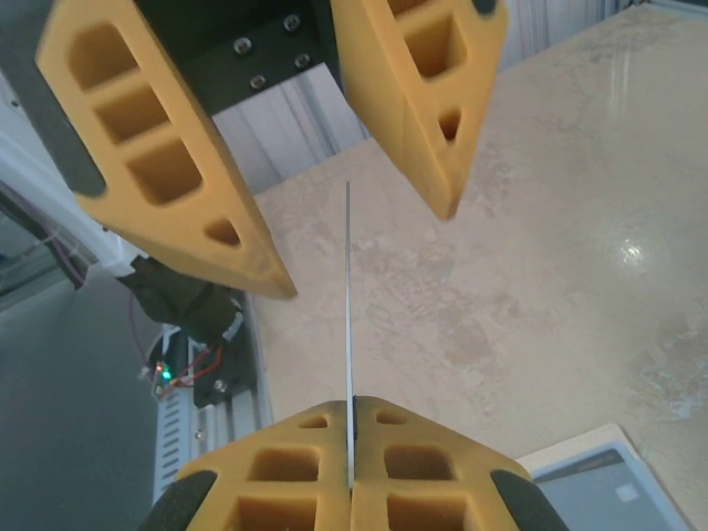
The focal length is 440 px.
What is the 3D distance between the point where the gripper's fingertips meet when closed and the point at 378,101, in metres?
0.07

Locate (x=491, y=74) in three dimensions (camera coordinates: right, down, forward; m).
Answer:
(0.027, -0.036, 0.084)

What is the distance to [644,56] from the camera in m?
0.59

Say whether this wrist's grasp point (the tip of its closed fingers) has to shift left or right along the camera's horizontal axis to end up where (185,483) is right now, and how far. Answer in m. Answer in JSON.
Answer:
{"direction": "left", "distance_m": 0.024}

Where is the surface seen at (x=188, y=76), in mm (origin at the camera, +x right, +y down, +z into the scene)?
(-47, -54, 125)

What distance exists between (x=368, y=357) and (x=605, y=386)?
202mm

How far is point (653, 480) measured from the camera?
0.926 ft

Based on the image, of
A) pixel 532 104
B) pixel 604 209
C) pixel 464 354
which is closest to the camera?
pixel 464 354

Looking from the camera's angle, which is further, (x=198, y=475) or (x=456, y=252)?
(x=456, y=252)

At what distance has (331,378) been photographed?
42.7 cm

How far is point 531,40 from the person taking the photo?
2.416 ft

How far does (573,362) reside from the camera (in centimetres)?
35.4

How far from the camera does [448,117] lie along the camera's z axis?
0.08 metres

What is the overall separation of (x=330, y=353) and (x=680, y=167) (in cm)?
40.7

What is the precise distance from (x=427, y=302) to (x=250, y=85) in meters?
0.34

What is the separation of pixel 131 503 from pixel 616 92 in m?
0.73

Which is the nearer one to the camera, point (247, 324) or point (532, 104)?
point (247, 324)

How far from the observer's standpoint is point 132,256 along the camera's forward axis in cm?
39.8

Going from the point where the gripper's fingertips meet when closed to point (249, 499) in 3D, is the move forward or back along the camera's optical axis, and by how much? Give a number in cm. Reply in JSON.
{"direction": "back", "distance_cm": 3.5}

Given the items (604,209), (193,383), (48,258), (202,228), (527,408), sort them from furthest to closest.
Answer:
(48,258) → (193,383) → (604,209) → (527,408) → (202,228)

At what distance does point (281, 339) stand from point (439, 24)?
1.419 ft

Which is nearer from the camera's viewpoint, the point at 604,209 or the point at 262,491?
the point at 262,491

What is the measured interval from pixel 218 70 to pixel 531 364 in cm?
33.6

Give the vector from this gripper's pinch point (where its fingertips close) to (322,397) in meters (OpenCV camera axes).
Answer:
(-0.028, 0.095, 0.322)

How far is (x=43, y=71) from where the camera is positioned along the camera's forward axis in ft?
0.25

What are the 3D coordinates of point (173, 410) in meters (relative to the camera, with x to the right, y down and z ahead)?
(-0.194, 0.161, 0.471)

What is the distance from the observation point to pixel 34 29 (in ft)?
0.25
